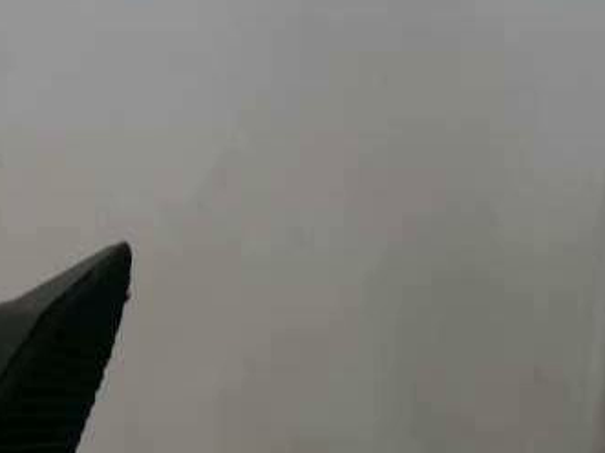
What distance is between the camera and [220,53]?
17.49 inches

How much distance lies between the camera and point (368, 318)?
1.556 feet

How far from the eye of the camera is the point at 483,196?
0.457m

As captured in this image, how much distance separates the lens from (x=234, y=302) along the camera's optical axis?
1.556 ft

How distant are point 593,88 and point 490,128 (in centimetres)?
8.0

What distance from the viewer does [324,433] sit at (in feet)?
1.610

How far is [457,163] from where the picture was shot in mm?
453

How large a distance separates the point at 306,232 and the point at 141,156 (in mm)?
132

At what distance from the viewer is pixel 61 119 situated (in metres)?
0.454

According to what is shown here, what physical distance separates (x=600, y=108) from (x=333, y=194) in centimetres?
20.8

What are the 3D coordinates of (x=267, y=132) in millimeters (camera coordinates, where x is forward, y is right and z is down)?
(453, -25, -52)

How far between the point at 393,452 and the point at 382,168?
179 mm

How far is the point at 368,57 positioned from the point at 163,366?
0.244 m

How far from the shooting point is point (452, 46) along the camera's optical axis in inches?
17.33

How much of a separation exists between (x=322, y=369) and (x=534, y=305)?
0.575 ft

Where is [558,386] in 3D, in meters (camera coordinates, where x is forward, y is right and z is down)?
(0.480, 0.212, 0.100)

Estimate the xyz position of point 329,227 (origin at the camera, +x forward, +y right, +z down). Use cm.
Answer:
(46.3, 2.2, 0.1)

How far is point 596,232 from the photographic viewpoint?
0.459m
